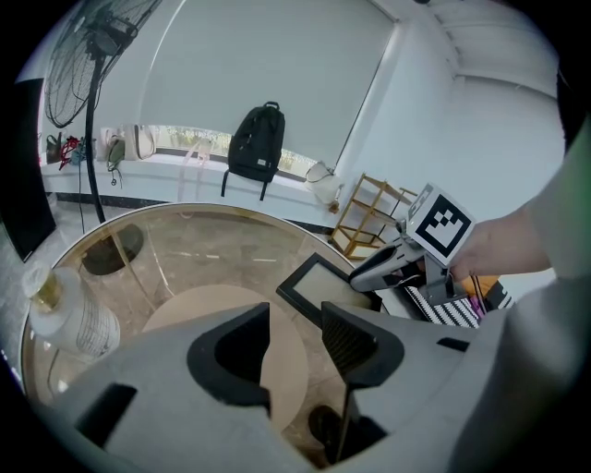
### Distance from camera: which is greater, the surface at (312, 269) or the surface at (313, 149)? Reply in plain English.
The surface at (313, 149) is farther.

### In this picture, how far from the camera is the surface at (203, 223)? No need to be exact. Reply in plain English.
The camera is 33 centimeters from the surface at (203, 223).

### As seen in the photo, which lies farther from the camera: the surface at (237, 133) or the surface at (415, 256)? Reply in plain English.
the surface at (237, 133)

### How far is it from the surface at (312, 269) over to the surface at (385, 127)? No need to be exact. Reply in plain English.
Roughly 138 centimeters.

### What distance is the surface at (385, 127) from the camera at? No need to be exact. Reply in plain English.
88 centimeters or so.

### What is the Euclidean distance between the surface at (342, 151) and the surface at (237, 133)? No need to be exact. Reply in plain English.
Close to 91 centimeters.

